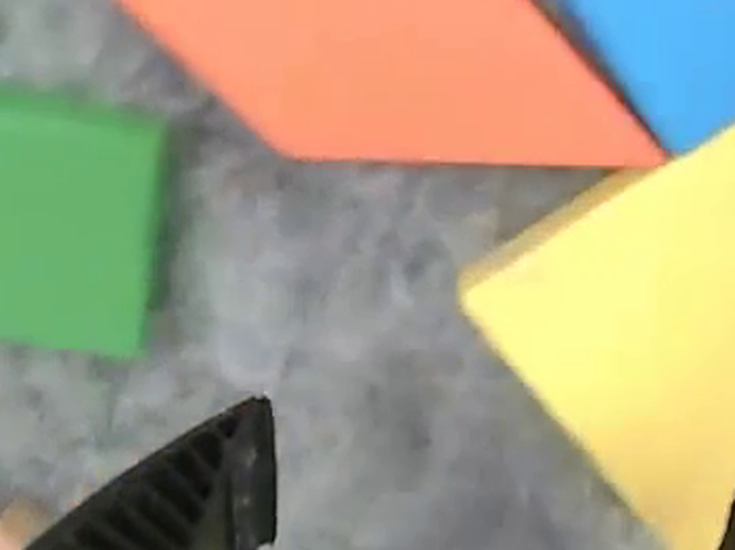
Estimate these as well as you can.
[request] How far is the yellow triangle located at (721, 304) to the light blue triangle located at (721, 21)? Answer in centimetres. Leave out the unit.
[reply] 3.8
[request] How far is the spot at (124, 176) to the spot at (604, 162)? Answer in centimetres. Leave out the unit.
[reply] 6.3
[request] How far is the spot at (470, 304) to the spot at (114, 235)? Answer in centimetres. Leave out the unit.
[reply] 5.0
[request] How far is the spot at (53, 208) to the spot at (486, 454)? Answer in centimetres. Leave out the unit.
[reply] 7.8
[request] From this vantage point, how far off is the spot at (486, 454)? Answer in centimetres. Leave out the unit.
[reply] 15.4
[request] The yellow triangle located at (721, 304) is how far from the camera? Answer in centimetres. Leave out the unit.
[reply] 12.9
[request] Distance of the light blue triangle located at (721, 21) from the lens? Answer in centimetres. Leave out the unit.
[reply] 11.4
